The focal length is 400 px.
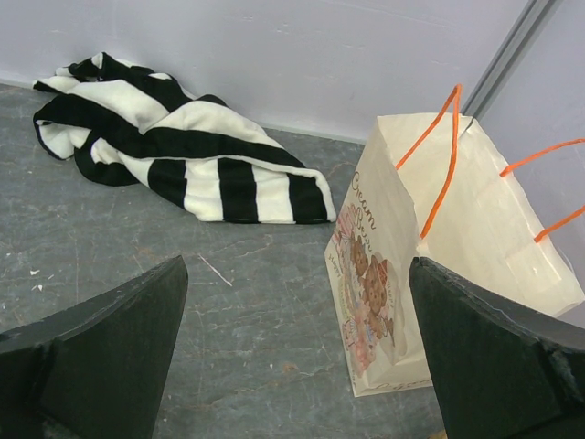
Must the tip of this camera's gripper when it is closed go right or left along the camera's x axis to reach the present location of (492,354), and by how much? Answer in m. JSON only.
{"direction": "right", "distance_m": 0.042}

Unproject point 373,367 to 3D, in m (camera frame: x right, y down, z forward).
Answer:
(0.088, 0.160, 0.424)

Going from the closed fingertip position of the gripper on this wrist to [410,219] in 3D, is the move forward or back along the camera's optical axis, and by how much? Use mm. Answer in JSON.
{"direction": "forward", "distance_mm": 175}

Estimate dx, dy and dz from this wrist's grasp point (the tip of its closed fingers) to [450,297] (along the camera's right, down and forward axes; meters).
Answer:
(0.042, 0.005, -0.041)

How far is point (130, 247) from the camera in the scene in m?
0.560

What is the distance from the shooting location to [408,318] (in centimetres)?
33.7

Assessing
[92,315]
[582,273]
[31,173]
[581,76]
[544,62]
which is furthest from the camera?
[31,173]

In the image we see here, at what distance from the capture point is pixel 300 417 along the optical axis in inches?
18.30

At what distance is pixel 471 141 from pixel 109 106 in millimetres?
504

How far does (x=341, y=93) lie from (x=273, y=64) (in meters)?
0.132

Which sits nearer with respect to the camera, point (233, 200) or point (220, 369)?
point (220, 369)

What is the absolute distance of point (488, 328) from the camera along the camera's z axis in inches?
3.39

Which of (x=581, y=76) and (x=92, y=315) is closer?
(x=92, y=315)

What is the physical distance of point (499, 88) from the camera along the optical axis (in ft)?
2.117

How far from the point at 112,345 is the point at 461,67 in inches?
28.05

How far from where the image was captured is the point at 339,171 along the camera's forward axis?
0.713 meters

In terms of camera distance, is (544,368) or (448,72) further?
(448,72)

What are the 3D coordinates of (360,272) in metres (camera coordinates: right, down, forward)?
(0.080, 0.061, 0.458)

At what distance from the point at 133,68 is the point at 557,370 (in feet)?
2.399

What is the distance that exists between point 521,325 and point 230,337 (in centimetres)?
46.4

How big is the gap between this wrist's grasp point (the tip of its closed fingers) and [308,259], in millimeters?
447

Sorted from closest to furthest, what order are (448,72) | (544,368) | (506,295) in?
(544,368), (506,295), (448,72)

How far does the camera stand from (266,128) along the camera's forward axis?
29.67 inches

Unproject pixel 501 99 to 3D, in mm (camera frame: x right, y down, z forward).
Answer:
(344, -198, 639)

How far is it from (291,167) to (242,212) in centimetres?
12.3

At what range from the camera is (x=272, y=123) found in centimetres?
76.5

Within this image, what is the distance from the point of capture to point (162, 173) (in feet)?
1.983
